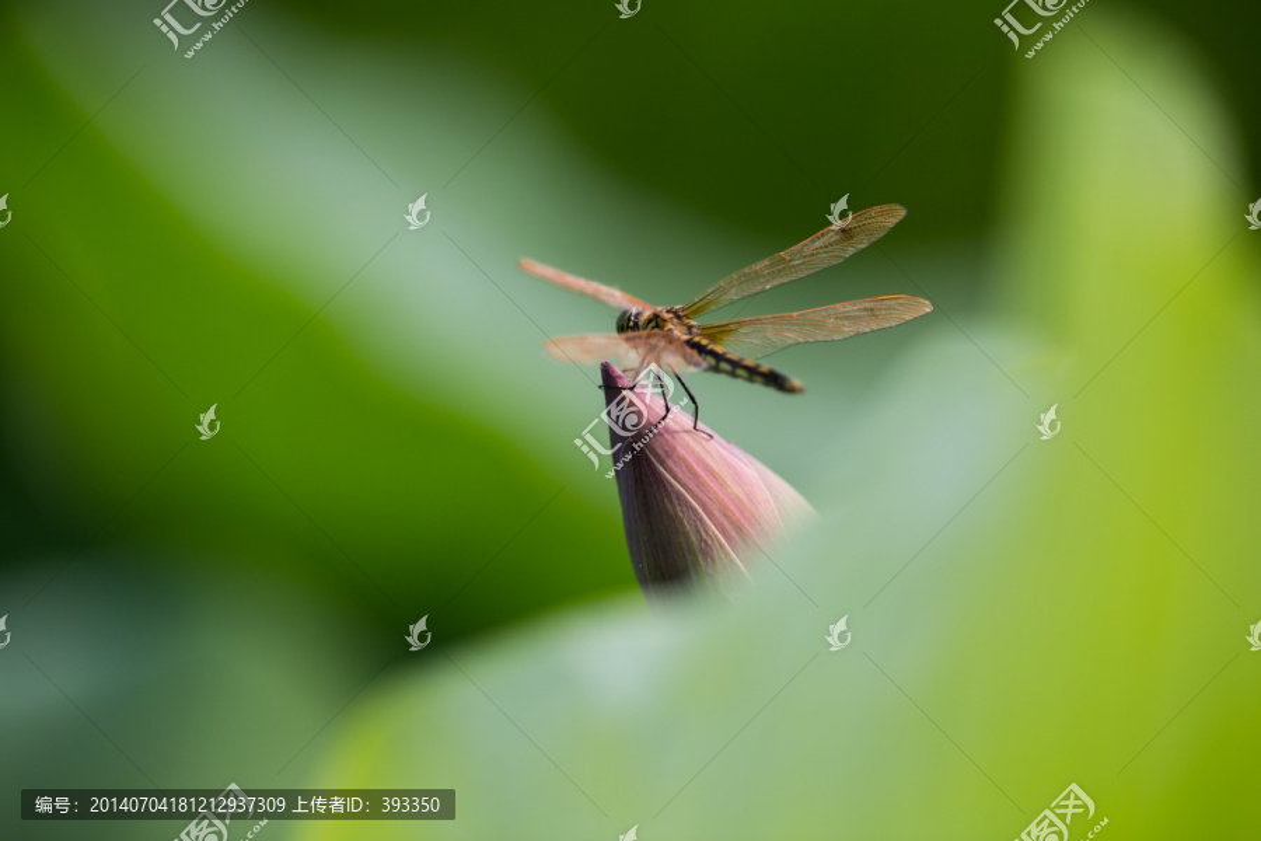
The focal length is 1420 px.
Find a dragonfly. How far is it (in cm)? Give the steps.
Pixel: (737, 334)
Endpoints: (547, 351), (931, 303)
Span in the image = sqrt((931 - 547)^2 + (351 - 303)^2) = 387 px
Actual span ≈ 6.0 cm
Depth = focal length * actual span / span in the image = 1420 * 6.0 / 387 = 22.0 cm
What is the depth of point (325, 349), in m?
0.28
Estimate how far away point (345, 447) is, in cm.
28.5
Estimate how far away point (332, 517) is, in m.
0.30
